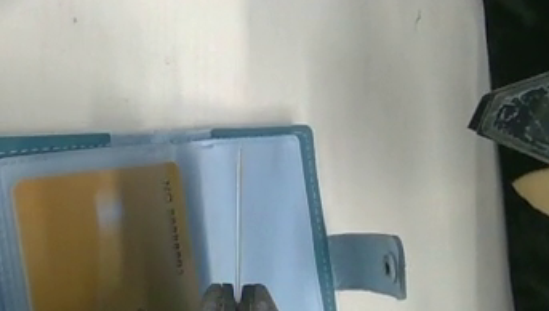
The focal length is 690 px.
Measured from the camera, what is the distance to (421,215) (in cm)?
35.1

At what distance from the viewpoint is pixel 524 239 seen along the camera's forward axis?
0.46 metres

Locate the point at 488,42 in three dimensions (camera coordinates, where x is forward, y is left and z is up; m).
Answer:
(0.482, -0.145, 0.075)

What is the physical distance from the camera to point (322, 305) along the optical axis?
0.794 ft

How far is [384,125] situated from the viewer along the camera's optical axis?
32.8 centimetres

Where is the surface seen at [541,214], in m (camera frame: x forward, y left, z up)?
(0.445, -0.170, -0.038)

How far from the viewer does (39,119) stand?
0.531 ft

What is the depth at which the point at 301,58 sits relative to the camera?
269 millimetres

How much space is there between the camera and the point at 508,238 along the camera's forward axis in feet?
1.53

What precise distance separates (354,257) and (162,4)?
0.11 m

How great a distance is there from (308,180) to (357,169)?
5.7 centimetres

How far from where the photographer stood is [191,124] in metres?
0.21

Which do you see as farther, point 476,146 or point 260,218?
point 476,146

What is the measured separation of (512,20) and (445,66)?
9.5 cm

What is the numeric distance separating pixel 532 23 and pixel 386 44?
17.0cm

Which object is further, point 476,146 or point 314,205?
point 476,146

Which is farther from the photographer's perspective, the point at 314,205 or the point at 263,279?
the point at 314,205

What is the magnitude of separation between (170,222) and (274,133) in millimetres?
68

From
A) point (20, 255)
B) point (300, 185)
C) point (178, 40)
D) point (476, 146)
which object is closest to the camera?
point (20, 255)

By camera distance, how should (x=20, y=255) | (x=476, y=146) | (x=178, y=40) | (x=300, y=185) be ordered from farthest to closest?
(x=476, y=146) → (x=300, y=185) → (x=178, y=40) → (x=20, y=255)

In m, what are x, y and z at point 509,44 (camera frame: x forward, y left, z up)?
(0.473, -0.156, 0.073)

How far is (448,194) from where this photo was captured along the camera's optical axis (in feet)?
1.28

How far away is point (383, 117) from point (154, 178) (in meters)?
0.17
